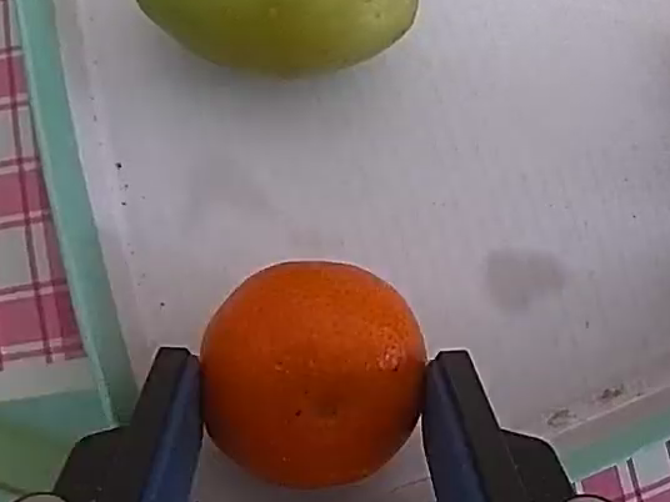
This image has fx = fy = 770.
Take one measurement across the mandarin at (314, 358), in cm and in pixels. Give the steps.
True size ≈ 3.8 cm
Endpoints: (314, 261), (314, 488)
Size in pixels = 488 - 261 = 227 px
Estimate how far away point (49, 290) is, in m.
0.15
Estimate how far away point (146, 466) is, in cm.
8.8
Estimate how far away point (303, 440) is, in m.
0.11
